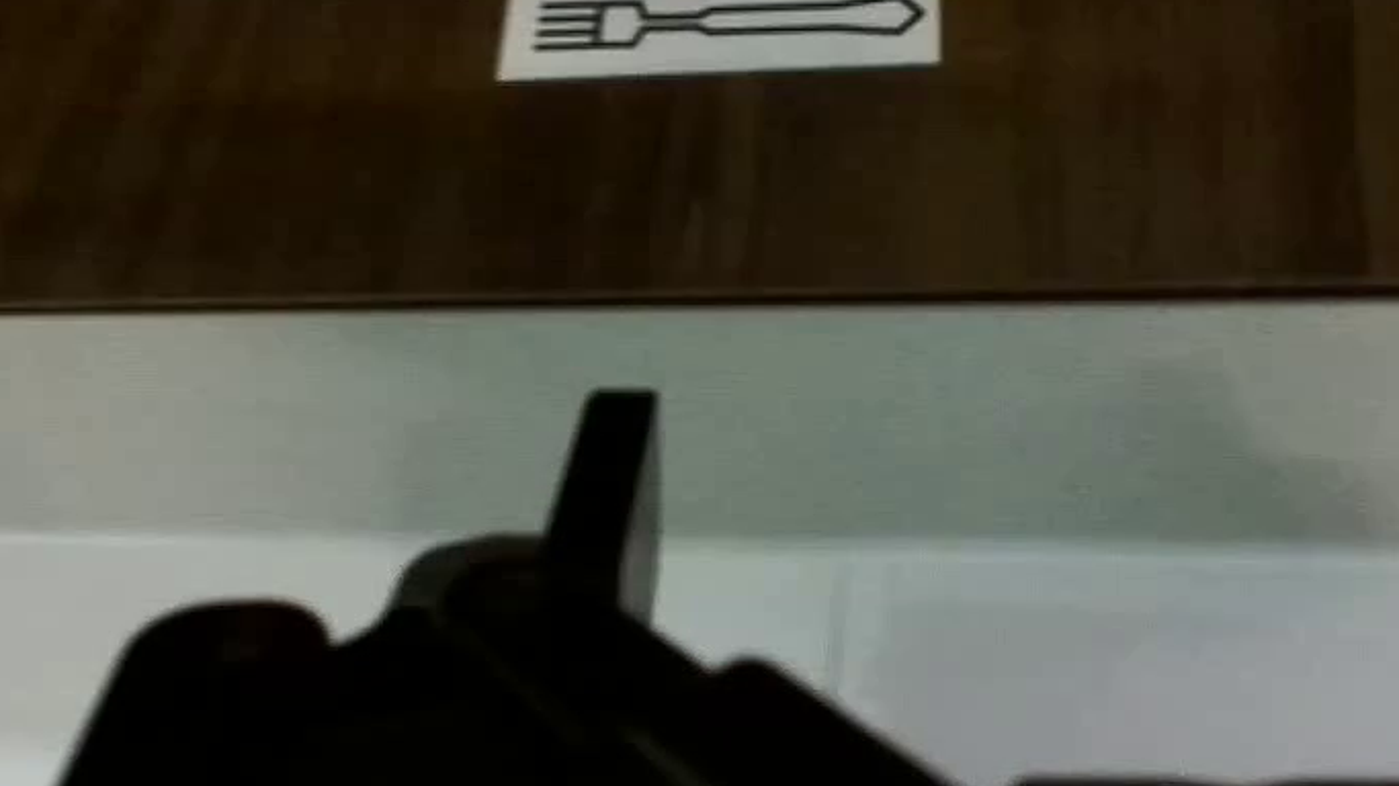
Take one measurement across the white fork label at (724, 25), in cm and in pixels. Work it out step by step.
True size ≈ 7.1 cm
Opposite edges: (501, 35), (941, 17)
Size in the image = √((941 − 501)² + (35 − 17)²) = 440 px
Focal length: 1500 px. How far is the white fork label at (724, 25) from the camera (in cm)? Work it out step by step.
Distance from the camera = focal length × true size / size in the image = 1500 × 7.1 / 440 = 24.2 cm
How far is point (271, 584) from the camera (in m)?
0.21
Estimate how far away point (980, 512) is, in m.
0.19
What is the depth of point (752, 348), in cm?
20.9
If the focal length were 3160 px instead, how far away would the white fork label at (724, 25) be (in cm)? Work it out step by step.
Distance from the camera = focal length × true size / size in the image = 3160 × 7.1 / 440 = 51.0 cm
